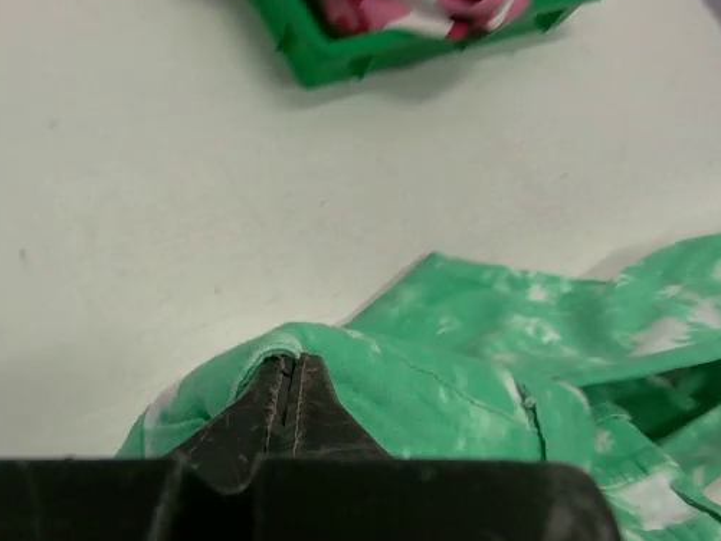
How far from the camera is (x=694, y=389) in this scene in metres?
0.452

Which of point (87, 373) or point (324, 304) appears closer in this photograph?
point (87, 373)

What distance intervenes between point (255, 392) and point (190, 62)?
0.403 meters

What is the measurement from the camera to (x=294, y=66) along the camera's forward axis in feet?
1.555

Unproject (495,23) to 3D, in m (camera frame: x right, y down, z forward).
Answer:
(0.106, -0.194, 0.464)

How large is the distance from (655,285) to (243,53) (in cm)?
39.4

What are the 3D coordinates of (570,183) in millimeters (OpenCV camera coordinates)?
(201, -83, 563)

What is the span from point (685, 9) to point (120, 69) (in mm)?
715

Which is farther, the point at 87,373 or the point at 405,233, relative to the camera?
the point at 405,233

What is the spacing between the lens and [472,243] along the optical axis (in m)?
0.488

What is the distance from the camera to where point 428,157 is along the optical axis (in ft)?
1.657

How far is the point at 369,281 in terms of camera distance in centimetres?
43.4

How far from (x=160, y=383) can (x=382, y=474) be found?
1.123 feet

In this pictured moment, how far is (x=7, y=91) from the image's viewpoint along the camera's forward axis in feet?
1.246

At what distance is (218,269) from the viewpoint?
1.279 ft

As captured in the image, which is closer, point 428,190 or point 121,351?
point 121,351

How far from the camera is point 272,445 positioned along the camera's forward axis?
8.5 centimetres

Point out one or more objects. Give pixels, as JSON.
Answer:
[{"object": "cloth", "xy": [475, 373]}]
